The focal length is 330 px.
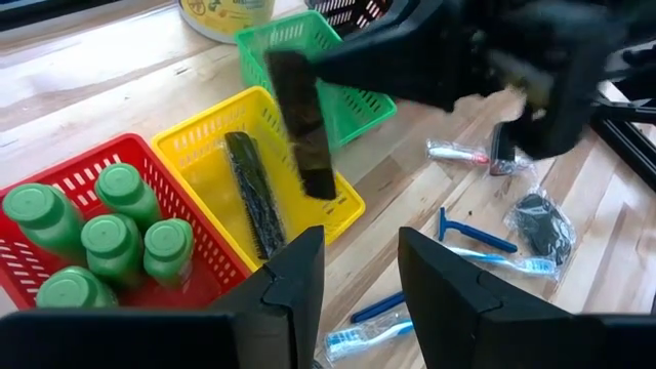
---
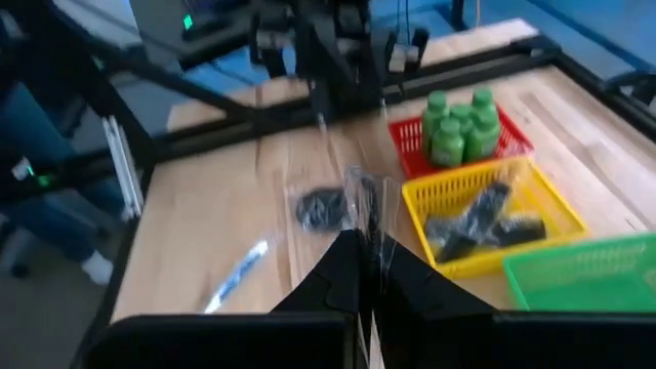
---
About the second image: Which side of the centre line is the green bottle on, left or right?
right
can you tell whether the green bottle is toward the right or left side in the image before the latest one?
left
